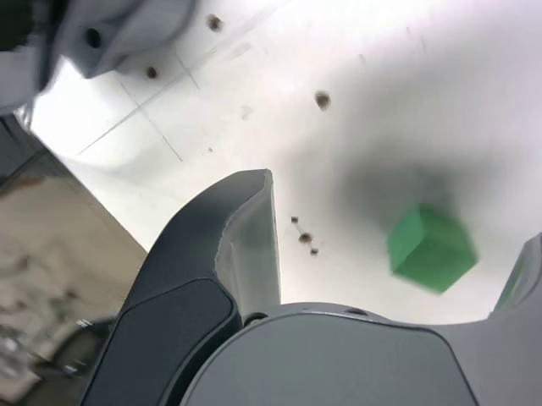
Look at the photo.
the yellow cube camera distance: Not in frame
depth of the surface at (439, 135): 0.212 m
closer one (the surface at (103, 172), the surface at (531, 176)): The surface at (531, 176)
